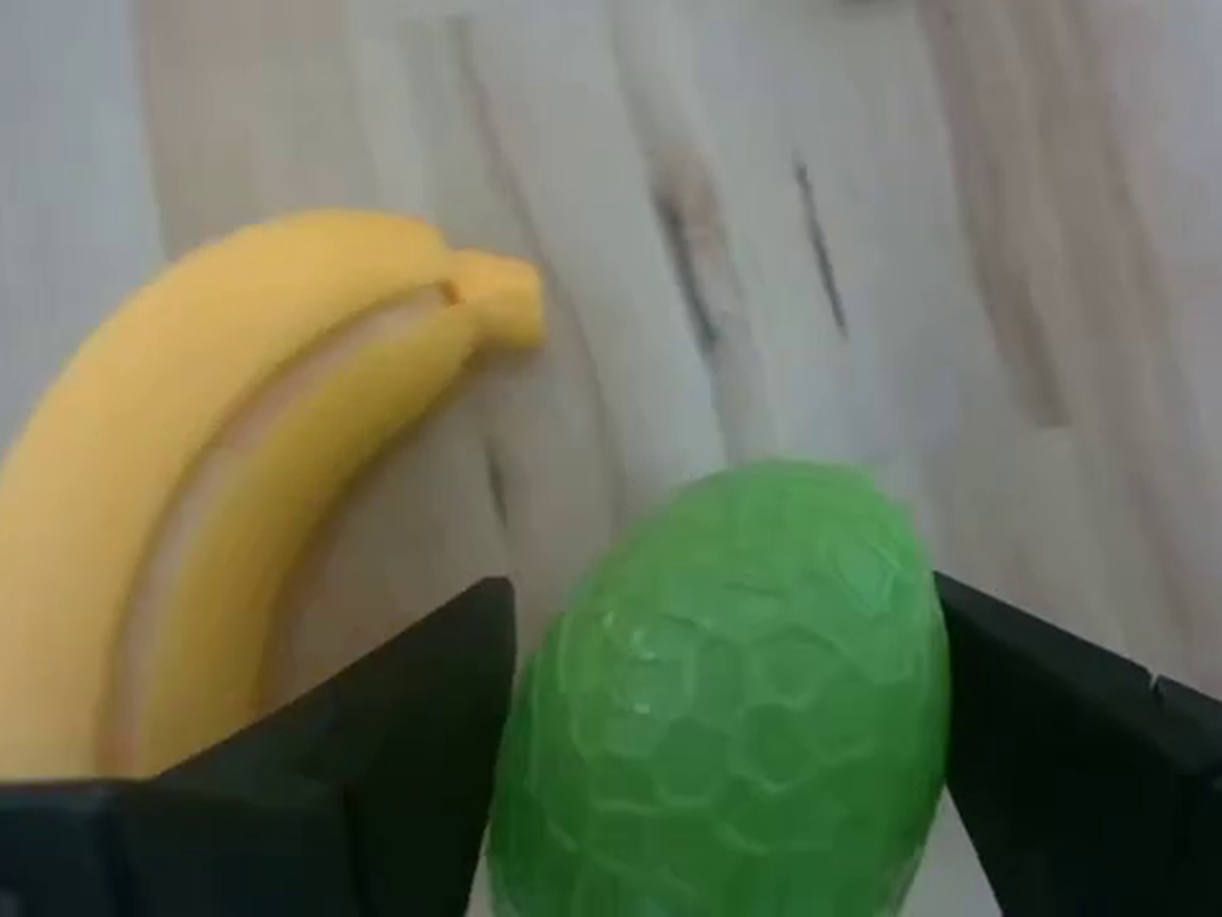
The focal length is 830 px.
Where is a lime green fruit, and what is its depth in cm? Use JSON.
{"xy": [724, 686], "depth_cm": 7.6}
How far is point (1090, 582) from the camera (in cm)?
12.2
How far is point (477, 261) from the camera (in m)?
0.113
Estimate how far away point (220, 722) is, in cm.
10.3
